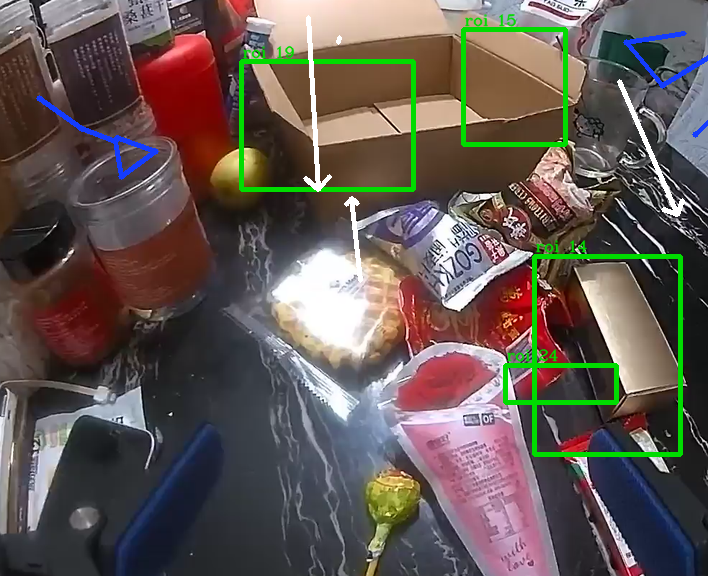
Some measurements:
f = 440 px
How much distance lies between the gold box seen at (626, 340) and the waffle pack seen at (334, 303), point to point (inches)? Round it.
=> About 7 in.
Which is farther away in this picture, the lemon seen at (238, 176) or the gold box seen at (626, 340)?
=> The lemon.
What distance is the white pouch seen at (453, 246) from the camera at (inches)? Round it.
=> About 10 in.
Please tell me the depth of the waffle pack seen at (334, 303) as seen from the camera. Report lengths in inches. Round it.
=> About 11 in.
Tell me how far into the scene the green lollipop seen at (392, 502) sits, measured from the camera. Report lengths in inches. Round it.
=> About 8 in.
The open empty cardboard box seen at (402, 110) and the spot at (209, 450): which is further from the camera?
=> The open empty cardboard box seen at (402, 110).
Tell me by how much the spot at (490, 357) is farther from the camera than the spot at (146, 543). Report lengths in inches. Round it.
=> About 6 in.
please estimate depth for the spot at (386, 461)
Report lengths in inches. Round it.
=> About 9 in.
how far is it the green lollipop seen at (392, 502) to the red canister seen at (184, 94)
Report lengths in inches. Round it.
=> About 14 in.
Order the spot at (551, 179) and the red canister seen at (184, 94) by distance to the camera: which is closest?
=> The spot at (551, 179).
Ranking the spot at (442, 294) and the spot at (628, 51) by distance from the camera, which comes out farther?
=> The spot at (628, 51).
